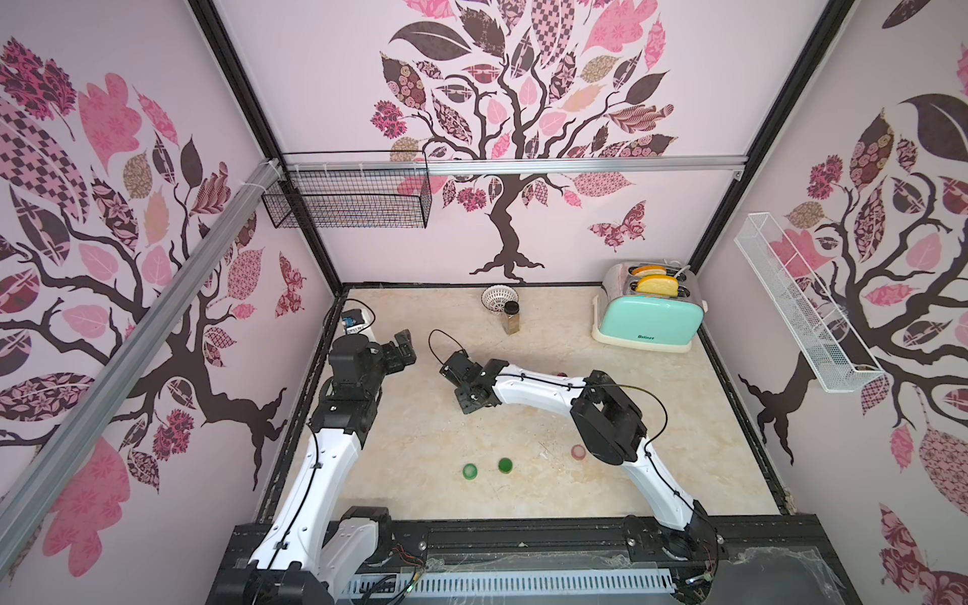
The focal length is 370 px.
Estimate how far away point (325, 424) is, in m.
0.54
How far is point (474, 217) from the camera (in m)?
1.08
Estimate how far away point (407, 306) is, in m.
1.19
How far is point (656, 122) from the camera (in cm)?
88.3
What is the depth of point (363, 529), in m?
0.61
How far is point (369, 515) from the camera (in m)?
0.66
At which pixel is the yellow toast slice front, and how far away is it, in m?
(663, 285), 0.953 m
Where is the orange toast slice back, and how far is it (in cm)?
(645, 270), 98.8 cm
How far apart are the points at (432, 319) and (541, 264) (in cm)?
40.6
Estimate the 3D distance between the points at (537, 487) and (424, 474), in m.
0.26
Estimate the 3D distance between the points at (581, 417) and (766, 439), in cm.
69.6
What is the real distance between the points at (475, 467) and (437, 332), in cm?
32.7
